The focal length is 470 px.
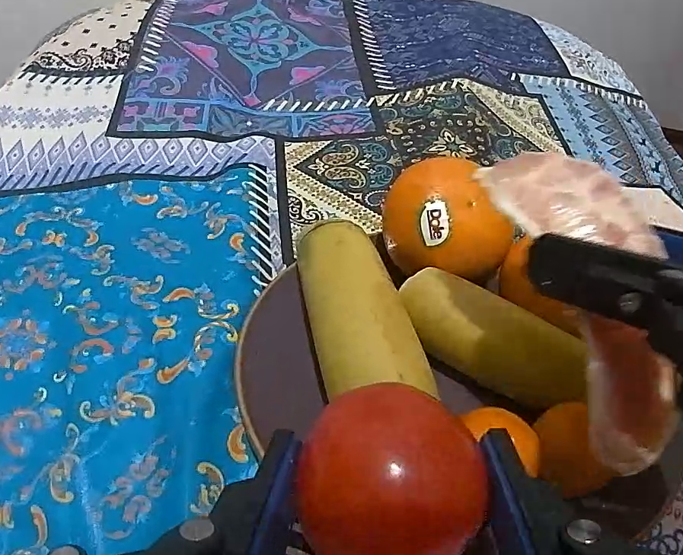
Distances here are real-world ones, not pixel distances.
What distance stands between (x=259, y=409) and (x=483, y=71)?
35.2 cm

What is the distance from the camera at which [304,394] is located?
0.554ft

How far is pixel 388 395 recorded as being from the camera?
0.350 feet

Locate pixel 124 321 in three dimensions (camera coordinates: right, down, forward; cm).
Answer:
(-9.6, 1.7, 19.0)

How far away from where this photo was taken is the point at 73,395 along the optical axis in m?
0.16

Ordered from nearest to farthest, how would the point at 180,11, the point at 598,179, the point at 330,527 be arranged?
the point at 330,527, the point at 598,179, the point at 180,11

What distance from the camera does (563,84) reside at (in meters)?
0.40

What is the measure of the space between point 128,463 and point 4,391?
0.07 metres

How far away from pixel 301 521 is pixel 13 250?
215 millimetres

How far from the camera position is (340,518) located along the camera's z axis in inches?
3.56

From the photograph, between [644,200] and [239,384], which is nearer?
[239,384]

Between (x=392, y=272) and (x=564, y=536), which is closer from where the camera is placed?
(x=564, y=536)

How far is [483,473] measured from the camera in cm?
9.6

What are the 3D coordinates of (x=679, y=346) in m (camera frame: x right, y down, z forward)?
(0.064, 0.012, 0.071)

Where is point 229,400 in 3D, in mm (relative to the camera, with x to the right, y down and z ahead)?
(-42, 45, 167)

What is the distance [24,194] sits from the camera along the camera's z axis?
0.813 feet

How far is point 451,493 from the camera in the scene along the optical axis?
0.296 ft

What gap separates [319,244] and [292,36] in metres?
0.29

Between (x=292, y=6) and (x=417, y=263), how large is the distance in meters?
0.36

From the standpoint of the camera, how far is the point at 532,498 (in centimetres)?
7.9

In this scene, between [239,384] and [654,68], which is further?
[654,68]

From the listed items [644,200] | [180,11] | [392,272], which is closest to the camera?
[392,272]

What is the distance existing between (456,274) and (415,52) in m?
0.29
